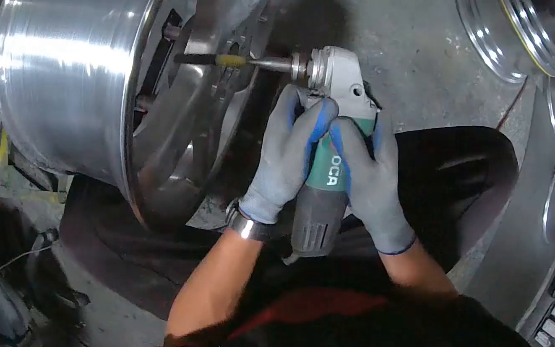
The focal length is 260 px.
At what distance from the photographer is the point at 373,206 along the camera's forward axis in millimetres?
268

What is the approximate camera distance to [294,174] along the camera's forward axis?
0.861 ft

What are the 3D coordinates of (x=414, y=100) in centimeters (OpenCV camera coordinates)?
(42.2, -21.6, 68.4)

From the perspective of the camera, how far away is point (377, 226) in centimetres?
28.3

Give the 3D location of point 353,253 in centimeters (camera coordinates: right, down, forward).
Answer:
(12.0, 12.8, 38.2)

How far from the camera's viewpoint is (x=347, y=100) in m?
0.23

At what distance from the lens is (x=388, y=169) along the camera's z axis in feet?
0.86

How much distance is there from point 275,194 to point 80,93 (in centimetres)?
22.6

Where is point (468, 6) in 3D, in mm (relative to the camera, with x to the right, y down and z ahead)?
(699, -583, 585)

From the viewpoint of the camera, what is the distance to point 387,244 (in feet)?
0.93

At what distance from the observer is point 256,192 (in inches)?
11.49

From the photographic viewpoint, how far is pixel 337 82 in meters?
0.23

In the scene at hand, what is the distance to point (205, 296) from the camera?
0.933ft

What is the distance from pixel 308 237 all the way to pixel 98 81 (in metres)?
0.28

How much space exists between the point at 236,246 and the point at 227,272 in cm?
3.5
